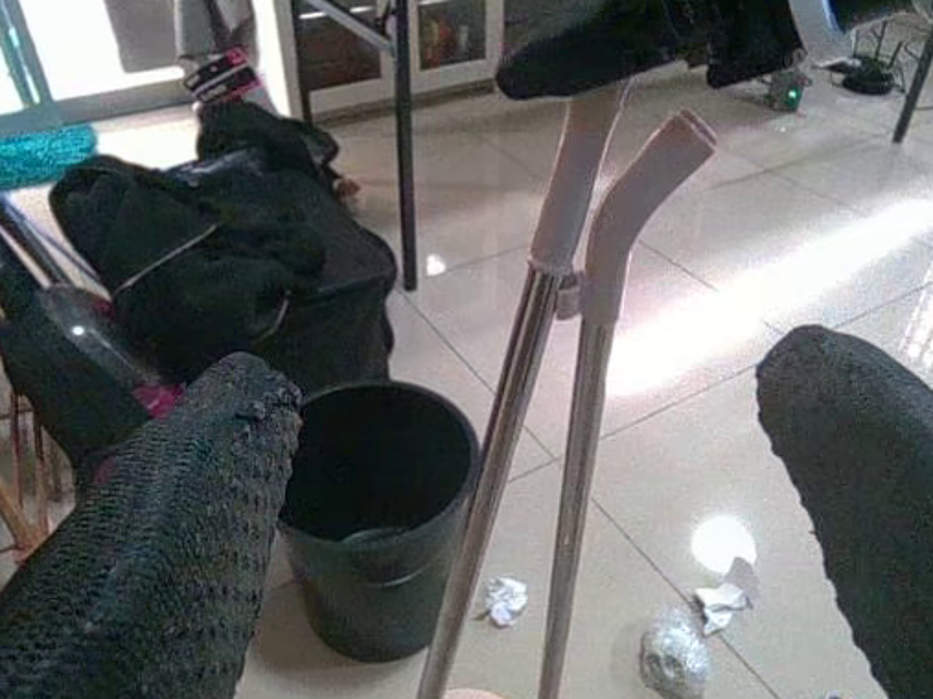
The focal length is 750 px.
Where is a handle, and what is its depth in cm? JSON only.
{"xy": [679, 148], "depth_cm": 32.1}
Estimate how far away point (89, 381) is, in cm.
97.3
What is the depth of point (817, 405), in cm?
9.0
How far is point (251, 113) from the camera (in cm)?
143.7
